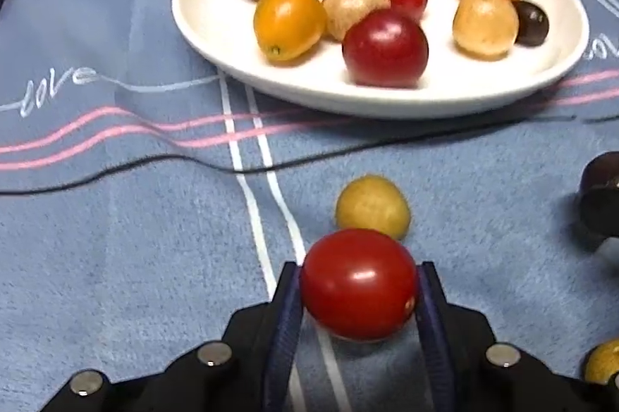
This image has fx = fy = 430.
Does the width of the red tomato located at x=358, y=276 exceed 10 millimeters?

Yes.

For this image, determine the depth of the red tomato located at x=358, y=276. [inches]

Around 4.3 inches.

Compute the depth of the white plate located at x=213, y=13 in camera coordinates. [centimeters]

Around 24.8 centimeters.

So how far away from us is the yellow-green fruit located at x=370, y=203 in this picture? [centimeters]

Around 15.0 centimeters.

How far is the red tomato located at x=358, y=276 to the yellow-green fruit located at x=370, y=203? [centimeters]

Around 4.3 centimeters.

